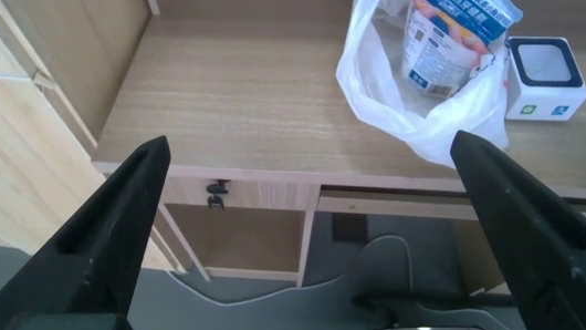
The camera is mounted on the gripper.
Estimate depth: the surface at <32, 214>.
30.4 inches
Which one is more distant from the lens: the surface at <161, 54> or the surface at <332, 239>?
the surface at <332, 239>
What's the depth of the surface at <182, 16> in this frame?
25.9 inches
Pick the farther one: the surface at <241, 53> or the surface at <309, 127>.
the surface at <241, 53>
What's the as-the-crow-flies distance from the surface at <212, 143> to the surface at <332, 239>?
30.5 inches
